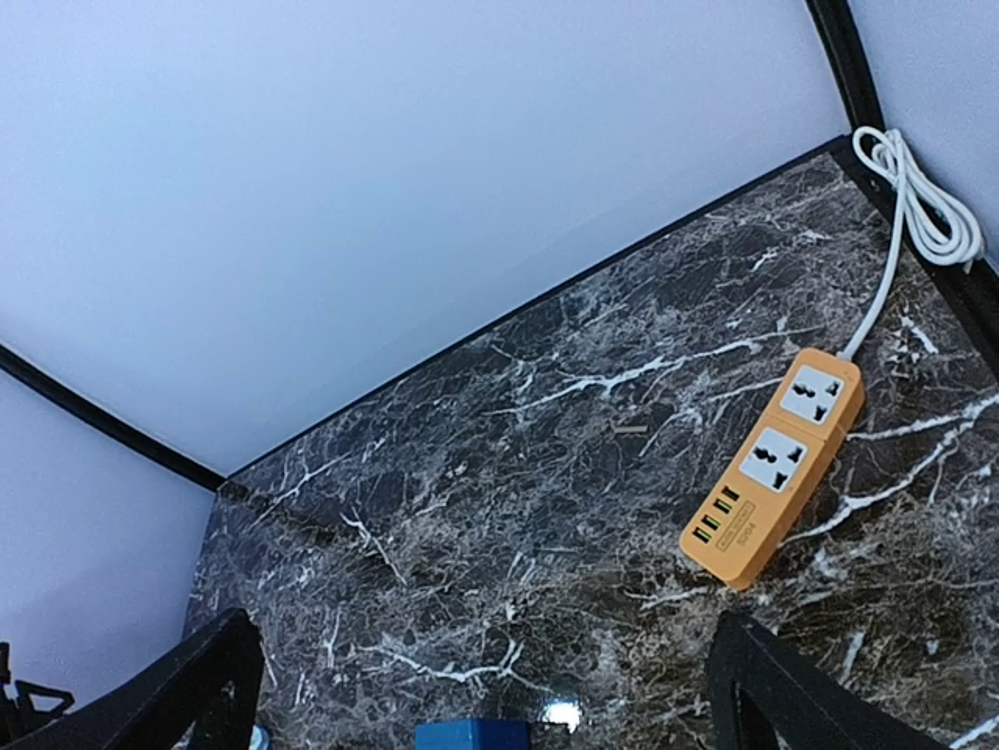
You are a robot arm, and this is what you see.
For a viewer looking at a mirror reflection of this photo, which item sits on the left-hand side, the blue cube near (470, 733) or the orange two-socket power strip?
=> The orange two-socket power strip
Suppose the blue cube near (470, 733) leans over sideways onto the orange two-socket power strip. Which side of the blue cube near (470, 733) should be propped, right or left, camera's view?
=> Right
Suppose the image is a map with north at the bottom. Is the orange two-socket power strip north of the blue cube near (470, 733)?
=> No
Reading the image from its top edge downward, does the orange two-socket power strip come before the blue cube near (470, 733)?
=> Yes
